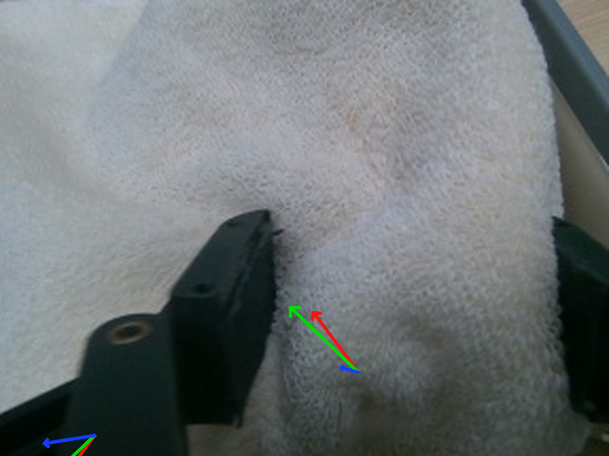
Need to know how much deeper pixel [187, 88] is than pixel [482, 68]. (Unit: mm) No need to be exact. Approx. 33 mm
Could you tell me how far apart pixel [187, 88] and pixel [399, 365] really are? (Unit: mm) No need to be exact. Approx. 79 mm
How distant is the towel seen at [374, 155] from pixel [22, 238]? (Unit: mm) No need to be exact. Approx. 82 mm
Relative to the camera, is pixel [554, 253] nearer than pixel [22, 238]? Yep
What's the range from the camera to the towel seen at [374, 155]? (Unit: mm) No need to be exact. Approx. 91 mm
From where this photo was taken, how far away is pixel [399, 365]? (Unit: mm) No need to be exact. Approx. 81 mm
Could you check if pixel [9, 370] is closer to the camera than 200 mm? Yep
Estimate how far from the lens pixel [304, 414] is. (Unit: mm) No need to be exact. Approx. 90 mm
